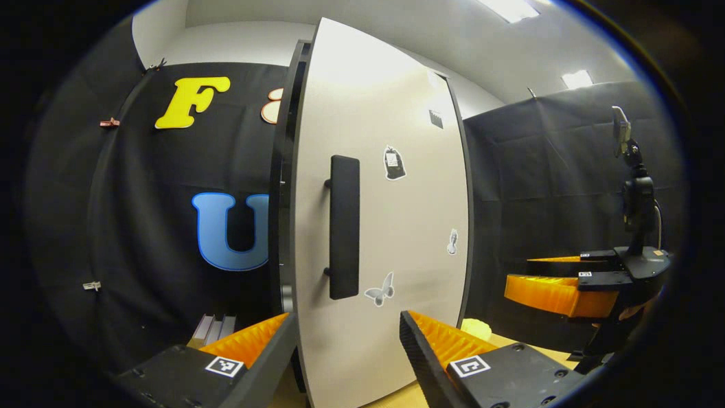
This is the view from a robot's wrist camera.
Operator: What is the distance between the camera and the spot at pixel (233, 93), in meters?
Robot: Roughly 0.705 m.
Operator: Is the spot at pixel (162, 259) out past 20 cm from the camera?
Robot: Yes.
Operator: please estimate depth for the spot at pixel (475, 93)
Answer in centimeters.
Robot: Roughly 170.2 cm.
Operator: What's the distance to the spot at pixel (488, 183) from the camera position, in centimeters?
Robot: Roughly 106.9 cm.
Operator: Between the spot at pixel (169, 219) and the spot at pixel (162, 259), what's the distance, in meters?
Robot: Roughly 0.164 m.
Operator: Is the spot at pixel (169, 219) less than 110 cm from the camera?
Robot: Yes.
